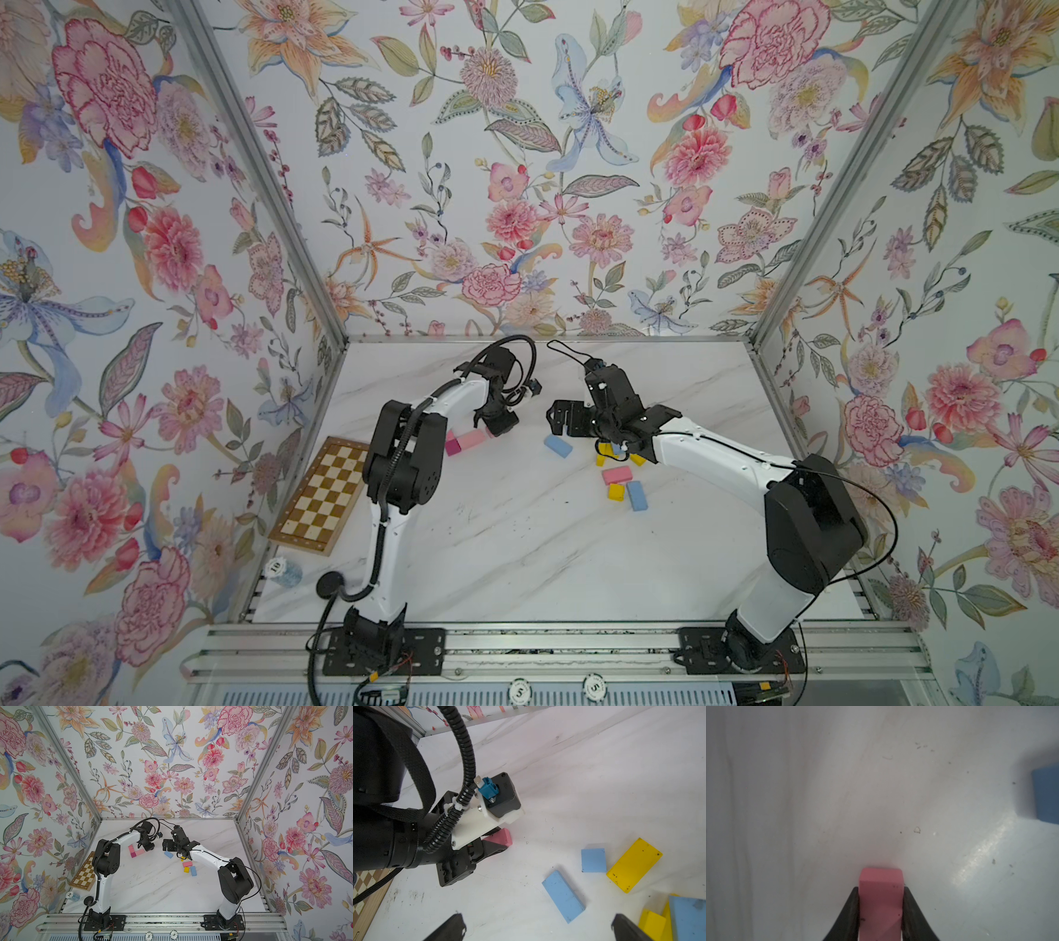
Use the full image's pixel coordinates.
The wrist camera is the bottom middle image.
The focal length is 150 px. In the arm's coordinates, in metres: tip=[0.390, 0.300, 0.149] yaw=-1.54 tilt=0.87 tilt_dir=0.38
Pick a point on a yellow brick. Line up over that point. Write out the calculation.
Yellow brick: pixel (633, 864)
Going straight down, the gripper lands at: (571, 909)
Gap right in the picture ~ 0.079 m
Gap up in the picture ~ 0.050 m
Picture right, in the arm's axes = (cos(yaw), sin(yaw)) = (cos(-1.54), sin(-1.54)) = (0.031, -1.000)
Picture up, in the arm's axes = (-sin(yaw), cos(yaw)) = (1.000, 0.031)
Move = gap right * picture right + gap up * picture up = 0.079 * (0.031, -1.000) + 0.050 * (1.000, 0.031) = (0.052, -0.077) m
Goal = tip + move = (0.390, 0.300) + (0.052, -0.077) = (0.442, 0.223) m
Length of the move = sqrt(0.052**2 + (-0.077)**2) = 0.093 m
Already lined up (within 0.02 m)? 0.093 >= 0.02, so no
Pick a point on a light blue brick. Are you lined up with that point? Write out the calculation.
Light blue brick: pixel (563, 896)
Going straight down, the gripper lands at: (571, 909)
Gap right in the picture ~ -0.010 m
Gap up in the picture ~ 0.015 m
Picture right, in the arm's axes = (cos(yaw), sin(yaw)) = (cos(-1.54), sin(-1.54)) = (0.031, -1.000)
Picture up, in the arm's axes = (-sin(yaw), cos(yaw)) = (1.000, 0.031)
Move = gap right * picture right + gap up * picture up = -0.010 * (0.031, -1.000) + 0.015 * (1.000, 0.031) = (0.015, 0.010) m
Goal = tip + move = (0.390, 0.300) + (0.015, 0.010) = (0.405, 0.310) m
Length of the move = sqrt(0.015**2 + 0.010**2) = 0.018 m
Lined up (within 0.02 m)? 0.018 < 0.02, so yes
